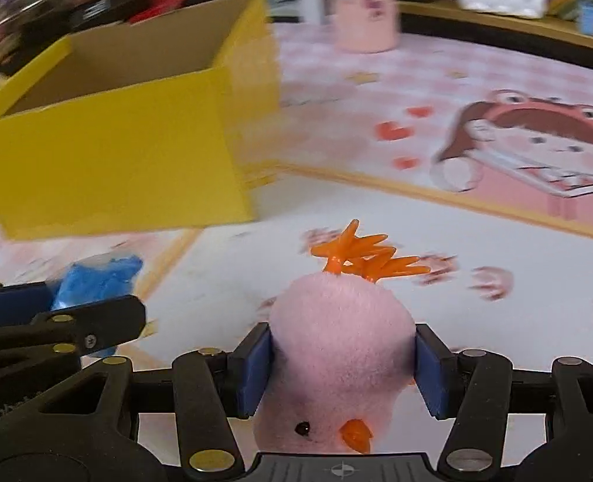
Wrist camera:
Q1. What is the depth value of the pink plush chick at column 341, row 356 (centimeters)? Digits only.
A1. 11.9

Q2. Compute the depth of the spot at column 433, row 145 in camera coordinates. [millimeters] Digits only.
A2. 359

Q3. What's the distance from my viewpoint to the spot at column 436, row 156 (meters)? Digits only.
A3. 0.347

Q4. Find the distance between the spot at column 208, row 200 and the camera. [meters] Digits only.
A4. 0.300

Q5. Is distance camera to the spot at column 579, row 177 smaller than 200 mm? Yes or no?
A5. no

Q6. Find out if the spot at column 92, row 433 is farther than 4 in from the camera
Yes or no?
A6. no

